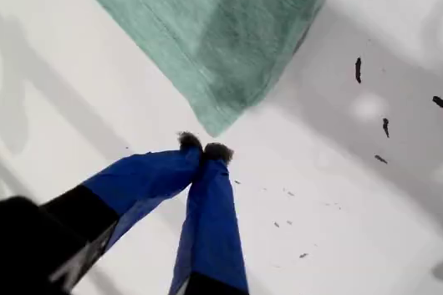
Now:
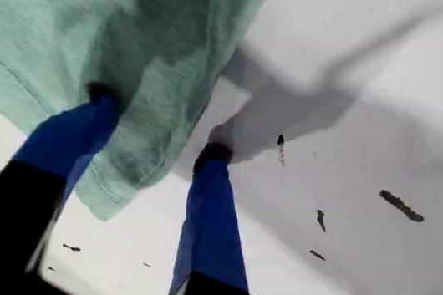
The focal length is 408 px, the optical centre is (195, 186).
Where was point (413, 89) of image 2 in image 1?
out of view
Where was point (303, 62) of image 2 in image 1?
out of view
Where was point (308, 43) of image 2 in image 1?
out of view
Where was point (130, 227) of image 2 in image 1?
[235, 132]
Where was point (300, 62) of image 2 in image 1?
out of view
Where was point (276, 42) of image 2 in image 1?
out of view
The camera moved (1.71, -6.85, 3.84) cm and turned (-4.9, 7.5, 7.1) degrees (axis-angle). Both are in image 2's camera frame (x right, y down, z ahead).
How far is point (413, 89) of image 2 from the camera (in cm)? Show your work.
Same point in image 1: out of view, so can't triangulate
Depth ≈ 10.0 cm
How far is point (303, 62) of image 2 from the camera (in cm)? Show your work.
Same point in image 1: out of view, so can't triangulate
Depth ≈ 10.6 cm
